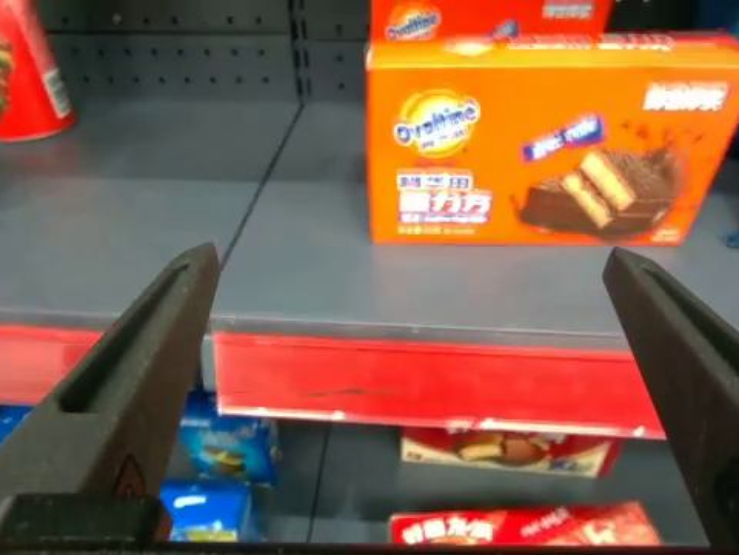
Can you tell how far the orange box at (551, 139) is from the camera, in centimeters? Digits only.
25.1
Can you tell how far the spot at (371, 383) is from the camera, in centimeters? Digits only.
24.2
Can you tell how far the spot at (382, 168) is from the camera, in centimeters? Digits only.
26.9
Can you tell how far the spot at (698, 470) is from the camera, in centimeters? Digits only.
8.6
